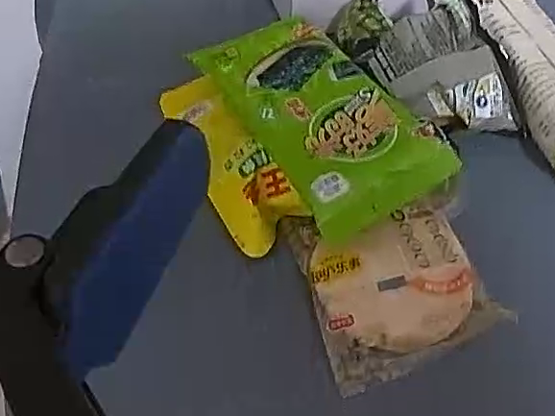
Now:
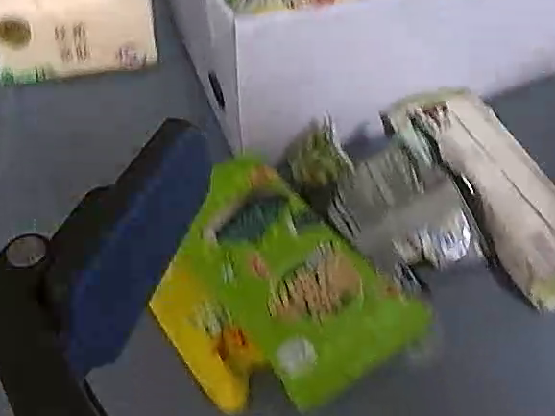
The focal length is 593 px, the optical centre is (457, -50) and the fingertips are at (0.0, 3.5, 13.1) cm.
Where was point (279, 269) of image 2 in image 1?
[318, 111]
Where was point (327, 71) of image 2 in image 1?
out of view
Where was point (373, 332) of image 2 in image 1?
[403, 171]
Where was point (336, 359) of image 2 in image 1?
[366, 193]
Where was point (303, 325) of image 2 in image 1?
[338, 160]
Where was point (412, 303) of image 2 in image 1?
[443, 147]
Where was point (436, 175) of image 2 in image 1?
[474, 41]
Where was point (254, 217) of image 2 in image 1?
[297, 66]
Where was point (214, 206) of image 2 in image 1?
[258, 57]
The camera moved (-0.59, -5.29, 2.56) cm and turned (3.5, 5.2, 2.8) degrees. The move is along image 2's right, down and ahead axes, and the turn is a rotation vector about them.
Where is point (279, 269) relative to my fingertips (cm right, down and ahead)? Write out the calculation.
Same point in image 1: (318, 111)
Lens distortion: too large to triangulate
Depth ≈ 24.5 cm
Right of the camera ≈ -8.5 cm
Down from the camera ≈ 15.2 cm
From the fingertips = (right, down, depth) − fingertips = (-8.5, 15.2, 24.5) − (0.0, 3.5, 13.1) = (-8.5, 11.7, 11.4) cm
Would closing now pinch that exact spot? no
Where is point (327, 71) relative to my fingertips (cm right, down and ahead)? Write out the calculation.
Same point in image 1: out of view, so can't triangulate
Depth ≈ 34.6 cm
Right of the camera ≈ -7.8 cm
Down from the camera ≈ 7.3 cm
From the fingertips = (right, down, depth) − fingertips = (-7.8, 7.3, 34.6) − (0.0, 3.5, 13.1) = (-7.8, 3.8, 21.5) cm
Would closing now pinch that exact spot? no
